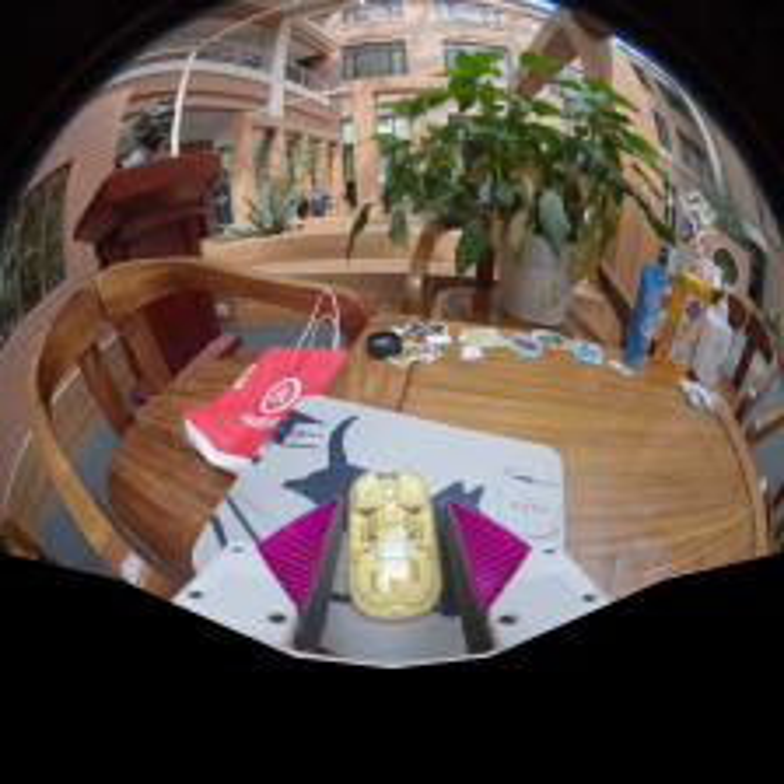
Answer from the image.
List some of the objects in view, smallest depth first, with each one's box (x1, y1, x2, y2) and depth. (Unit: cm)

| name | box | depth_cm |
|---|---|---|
| yellow toy car | [346, 472, 441, 620] | 16.2 |
| black computer mouse | [368, 332, 402, 357] | 36.7 |
| sticker | [574, 340, 602, 364] | 39.1 |
| sticker | [508, 332, 542, 357] | 40.7 |
| sticker | [532, 329, 570, 350] | 41.2 |
| red paper bag | [186, 298, 346, 472] | 46.1 |
| wooden chair | [98, 259, 368, 396] | 60.6 |

